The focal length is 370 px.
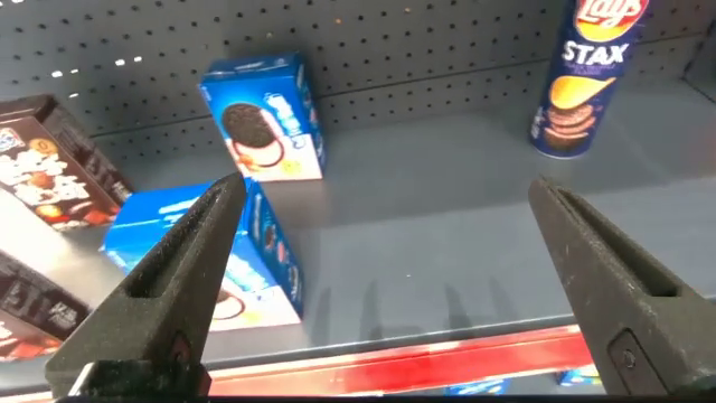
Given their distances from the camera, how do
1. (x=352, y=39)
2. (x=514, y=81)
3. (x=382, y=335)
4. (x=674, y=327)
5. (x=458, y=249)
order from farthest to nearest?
1. (x=514, y=81)
2. (x=352, y=39)
3. (x=458, y=249)
4. (x=382, y=335)
5. (x=674, y=327)

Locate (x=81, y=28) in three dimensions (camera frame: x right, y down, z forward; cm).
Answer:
(-27.8, -17.7, 37.6)

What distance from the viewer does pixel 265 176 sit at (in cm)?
43.5

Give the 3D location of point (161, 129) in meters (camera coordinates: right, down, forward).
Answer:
(-0.249, -0.096, 0.474)

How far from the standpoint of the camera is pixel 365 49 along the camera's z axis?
0.414 m

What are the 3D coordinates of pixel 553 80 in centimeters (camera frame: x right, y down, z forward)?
(18.8, -12.1, 36.0)

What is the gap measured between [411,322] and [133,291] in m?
0.268

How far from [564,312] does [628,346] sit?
0.262 m

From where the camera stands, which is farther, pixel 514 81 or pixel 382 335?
pixel 514 81

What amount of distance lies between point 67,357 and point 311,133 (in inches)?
13.40

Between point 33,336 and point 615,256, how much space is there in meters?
0.420

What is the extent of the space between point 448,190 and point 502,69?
0.171m

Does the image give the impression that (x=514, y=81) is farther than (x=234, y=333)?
Yes

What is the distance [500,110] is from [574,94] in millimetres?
130

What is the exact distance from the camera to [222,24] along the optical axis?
0.380 meters

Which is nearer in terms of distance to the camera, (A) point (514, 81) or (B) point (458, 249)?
(B) point (458, 249)

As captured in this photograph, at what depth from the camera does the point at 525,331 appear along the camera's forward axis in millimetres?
301

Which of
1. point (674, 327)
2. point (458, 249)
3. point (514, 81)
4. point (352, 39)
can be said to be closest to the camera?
point (674, 327)

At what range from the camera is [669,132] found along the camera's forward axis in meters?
0.419

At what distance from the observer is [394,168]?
43.6cm

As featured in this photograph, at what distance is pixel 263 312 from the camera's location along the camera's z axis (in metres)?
0.309

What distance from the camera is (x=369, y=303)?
332 mm

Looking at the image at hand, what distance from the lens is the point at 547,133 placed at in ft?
1.304
